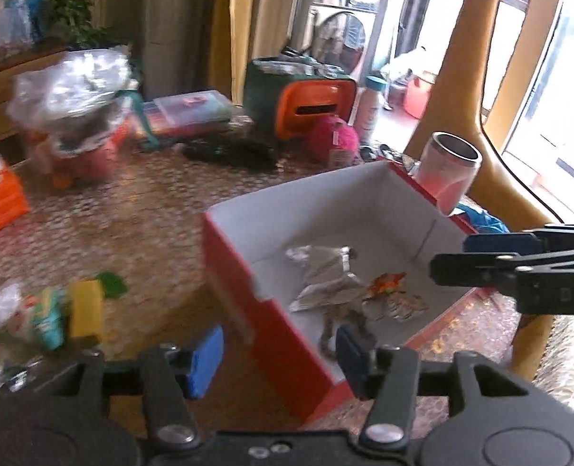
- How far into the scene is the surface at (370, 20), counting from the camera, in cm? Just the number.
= 198
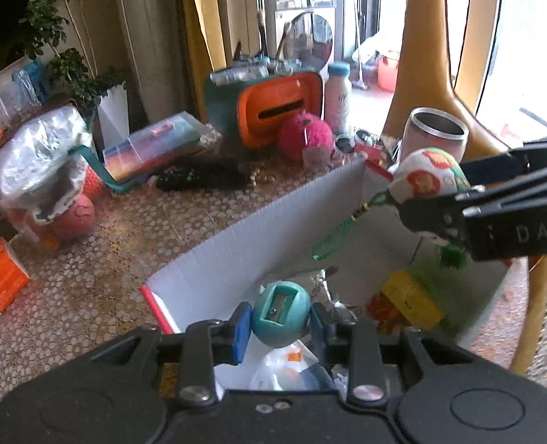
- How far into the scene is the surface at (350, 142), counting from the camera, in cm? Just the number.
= 53
